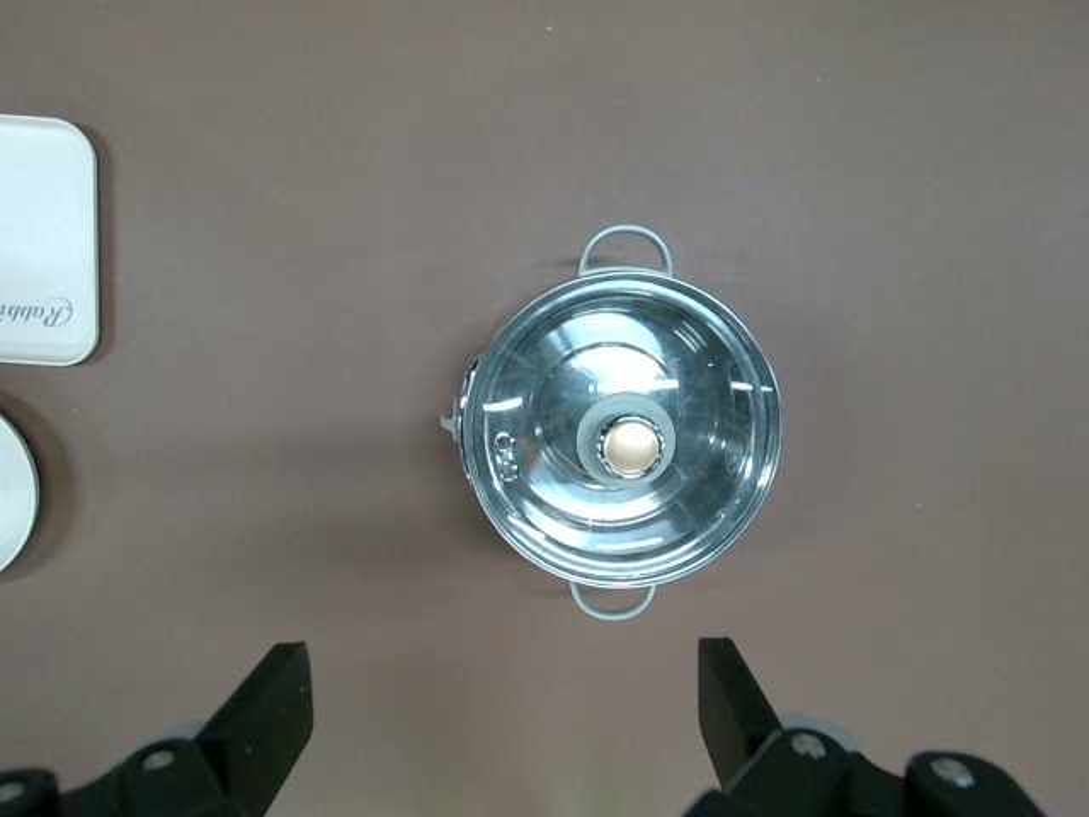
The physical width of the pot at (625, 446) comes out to 24.1 cm.
